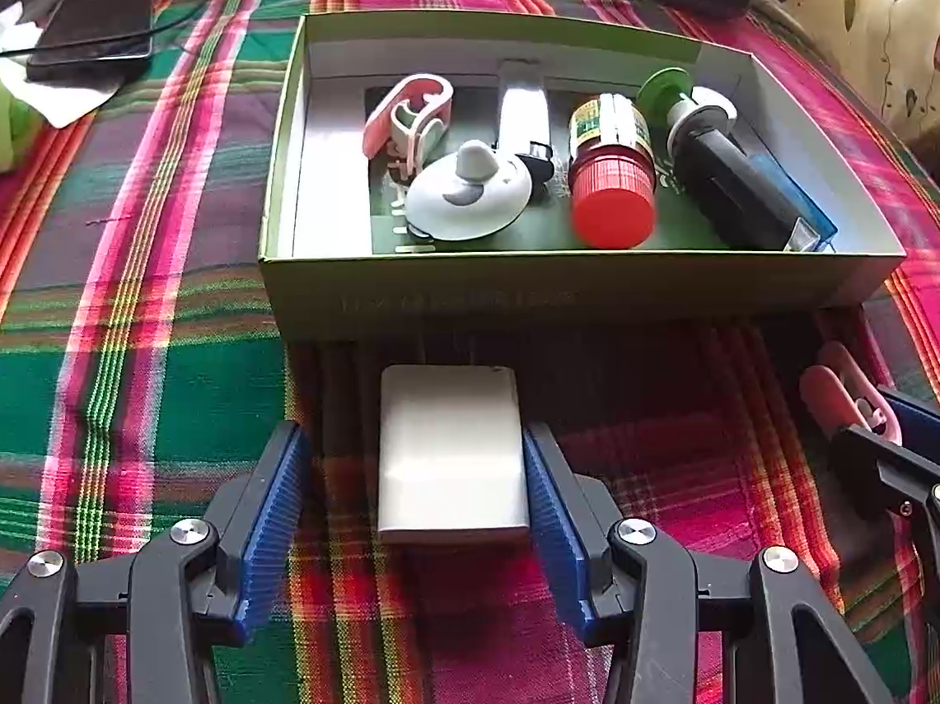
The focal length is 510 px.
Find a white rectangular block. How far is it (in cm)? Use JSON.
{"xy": [451, 455], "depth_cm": 10.6}
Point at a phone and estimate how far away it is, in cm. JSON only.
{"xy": [92, 31], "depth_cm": 23.3}
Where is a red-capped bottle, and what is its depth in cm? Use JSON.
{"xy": [612, 163], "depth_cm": 14.8}
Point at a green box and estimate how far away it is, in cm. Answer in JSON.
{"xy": [574, 286], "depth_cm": 12.7}
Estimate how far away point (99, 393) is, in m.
0.131
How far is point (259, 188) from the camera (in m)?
0.180
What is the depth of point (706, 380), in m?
0.140
